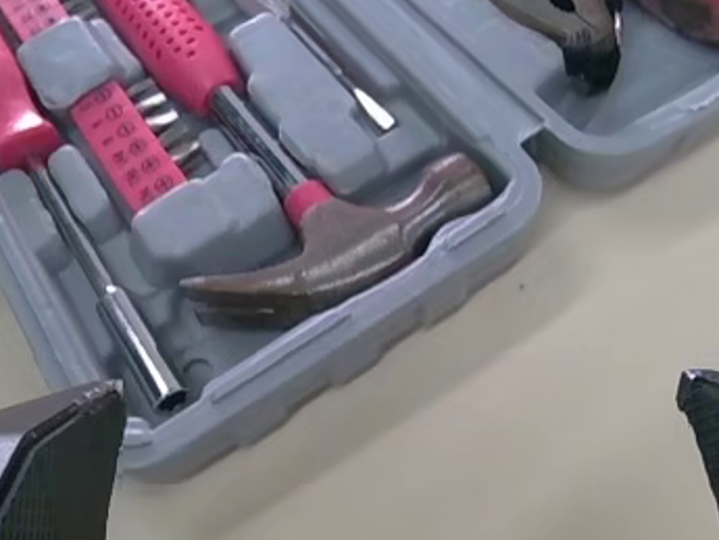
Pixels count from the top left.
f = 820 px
From the lens, the hammer near 344,242 is about 19.7 centimeters away.
Straight-line distance, the hammer near 344,242 to point 182,113: 6.8 centimeters.
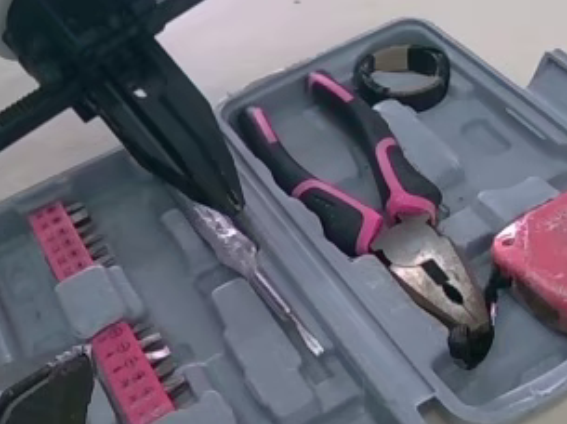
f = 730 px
From the lens, point 357,339 is about 25.8 centimeters away.
Straight-line distance, point 504,198 to the thin metal screwdriver near 229,240: 11.1 centimeters.
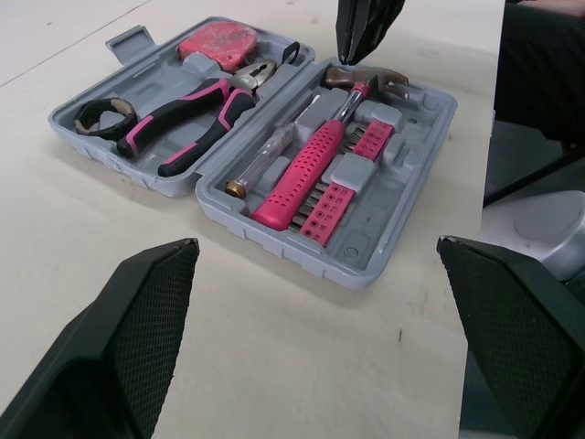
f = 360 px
From the lens, the open tool case near 282,241 is about 18.8 centimeters away.
Straight-line distance, the open tool case near 282,241 to the hammer near 314,163: 6.3 centimeters.
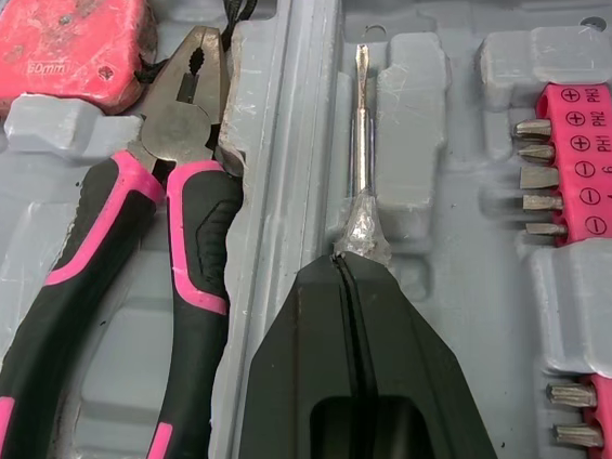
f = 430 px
From the lens, the small screwdriver near 362,125 is about 12.0 centimeters away.
Straight-line distance, point 317,172 to the red tape measure near 62,49: 10.2 centimeters.
